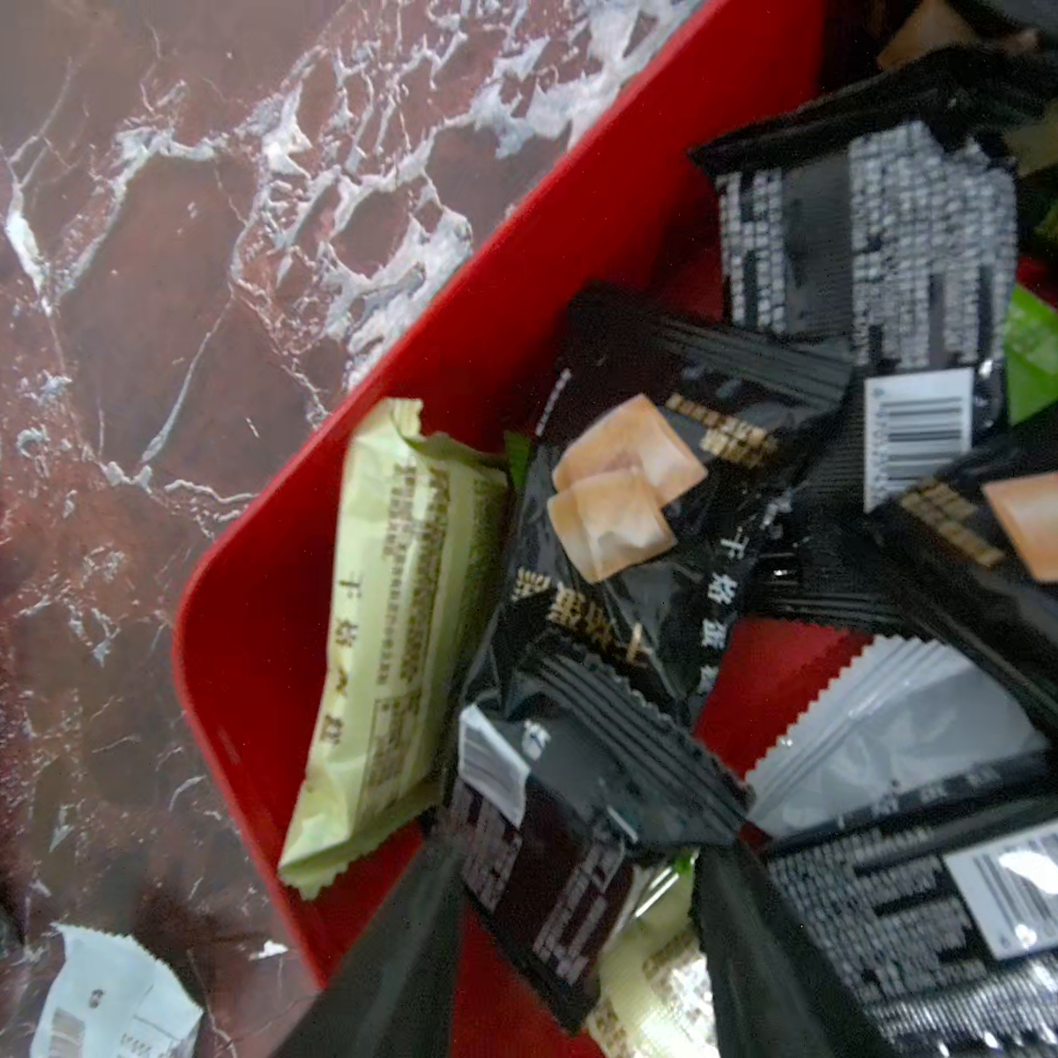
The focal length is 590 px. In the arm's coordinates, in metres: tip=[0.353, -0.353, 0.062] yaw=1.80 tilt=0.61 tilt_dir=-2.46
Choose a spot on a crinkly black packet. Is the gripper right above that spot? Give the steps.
Crinkly black packet: at (559, 806)
Going straight down, the gripper lands at: (581, 857)
Error right in the image ≈ -0.002 m
Error up in the image ≈ 0.010 m
Image right, in the arm's axes = (cos(yaw), sin(yaw)) = (cos(1.80), sin(1.80)) = (-0.227, 0.974)
Image up, in the arm's axes = (-sin(yaw), cos(yaw)) = (-0.974, -0.227)
Move = error right · image right + error up · image up = -0.002 · (-0.227, 0.974) + 0.010 · (-0.974, -0.227) = (-0.009, -0.004) m
Goal = tip + move = (0.353, -0.353) + (-0.009, -0.004) = (0.344, -0.357) m
Distance to move = √((-0.009)² + (-0.004)²) = 0.010 m
Lined up (within 0.02 m)? 0.010 < 0.02, so yes
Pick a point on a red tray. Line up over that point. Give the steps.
Red tray: at (540, 257)
Going straight down, the gripper lands at: (581, 857)
Error right in the image ≈ -0.004 m
Error up in the image ≈ 0.092 m
Image right, in the arm's axes = (cos(yaw), sin(yaw)) = (cos(1.80), sin(1.80)) = (-0.227, 0.974)
Image up, in the arm's axes = (-sin(yaw), cos(yaw)) = (-0.974, -0.227)
Move = error right · image right + error up · image up = -0.004 · (-0.227, 0.974) + 0.092 · (-0.974, -0.227) = (-0.089, -0.025) m
Goal = tip + move = (0.353, -0.353) + (-0.089, -0.025) = (0.264, -0.378) m
Distance to move = √((-0.089)² + (-0.025)²) = 0.092 m
Lined up before the move (within 0.02 m)? 0.092 ≥ 0.02, so no
